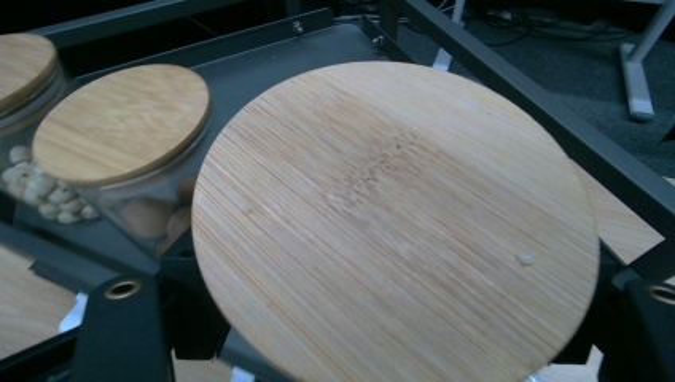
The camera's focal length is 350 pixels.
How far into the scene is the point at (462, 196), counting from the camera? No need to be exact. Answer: Around 7 centimetres.
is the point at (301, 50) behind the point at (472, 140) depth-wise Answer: Yes.
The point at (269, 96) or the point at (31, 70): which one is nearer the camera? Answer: The point at (269, 96).
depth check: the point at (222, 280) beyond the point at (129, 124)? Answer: No.
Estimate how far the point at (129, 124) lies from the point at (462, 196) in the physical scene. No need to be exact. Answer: Around 12 centimetres.
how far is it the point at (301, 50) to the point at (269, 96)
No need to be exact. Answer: Around 25 centimetres.
